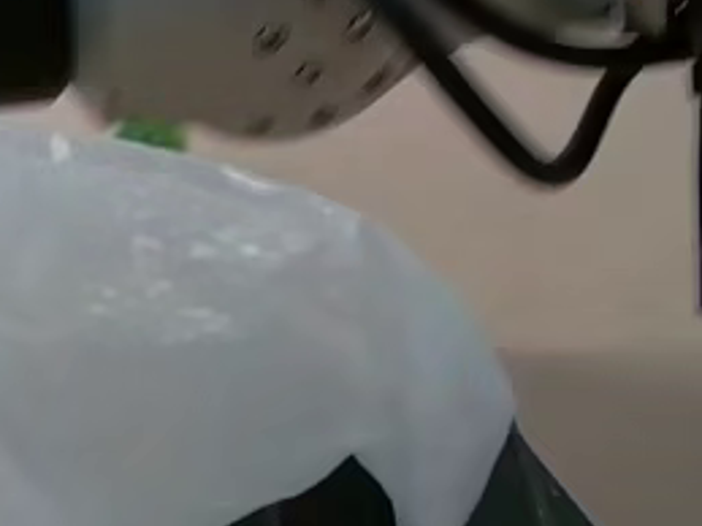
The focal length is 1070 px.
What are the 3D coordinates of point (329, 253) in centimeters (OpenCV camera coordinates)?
(-0.2, -0.1, 8.0)

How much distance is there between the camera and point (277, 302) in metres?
0.079

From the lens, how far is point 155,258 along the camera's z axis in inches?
3.23

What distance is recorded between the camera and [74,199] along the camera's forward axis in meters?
0.084

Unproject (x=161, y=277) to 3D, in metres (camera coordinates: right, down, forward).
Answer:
(-0.015, 0.001, 0.082)

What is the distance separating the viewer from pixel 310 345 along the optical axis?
0.256 feet

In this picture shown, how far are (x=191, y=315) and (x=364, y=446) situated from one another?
0.056 ft

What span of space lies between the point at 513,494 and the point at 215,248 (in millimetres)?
28

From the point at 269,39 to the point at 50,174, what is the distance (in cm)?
10.3

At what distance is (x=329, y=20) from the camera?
18.2cm

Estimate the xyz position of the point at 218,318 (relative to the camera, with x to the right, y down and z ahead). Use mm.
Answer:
(-10, 4, 80)

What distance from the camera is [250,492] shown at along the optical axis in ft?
0.246

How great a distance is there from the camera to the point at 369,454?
7.4 cm

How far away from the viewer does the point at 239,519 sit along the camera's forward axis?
0.072 meters

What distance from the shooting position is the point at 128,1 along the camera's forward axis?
17.1 centimetres

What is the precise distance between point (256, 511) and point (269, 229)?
0.022 meters
